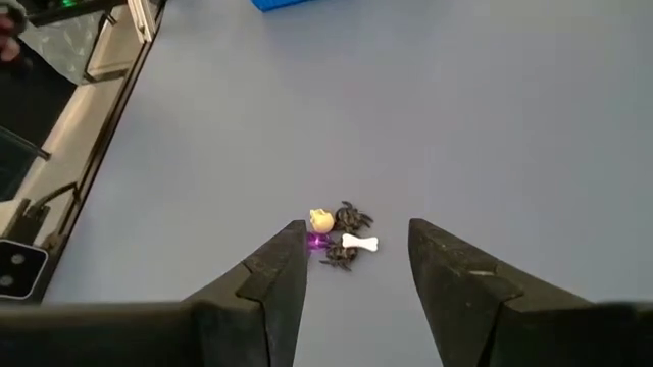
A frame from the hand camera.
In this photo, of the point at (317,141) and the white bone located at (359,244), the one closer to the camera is the white bone located at (359,244).
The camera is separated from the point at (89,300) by twenty-eight centimetres.
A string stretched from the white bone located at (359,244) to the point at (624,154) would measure nineteen centimetres.
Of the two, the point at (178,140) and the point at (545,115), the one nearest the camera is the point at (545,115).
